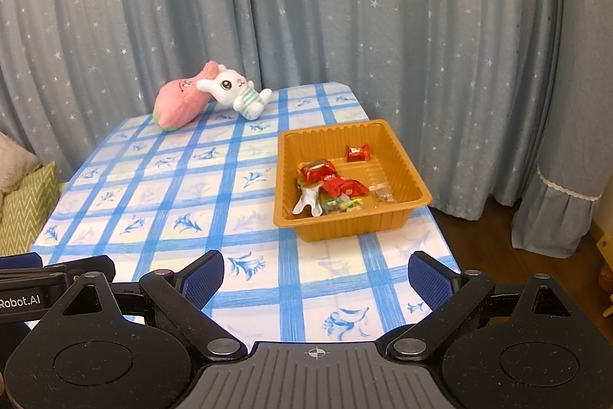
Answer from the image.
the red snack packet at (x=316, y=171) distance from the orange tray at (x=389, y=165) = 0.13 m
the orange tray real width = 0.21 m
closer to viewer the orange tray vs the white bunny at (x=231, y=88) = the orange tray
the red snack packet at (x=316, y=171) depth = 0.57 m
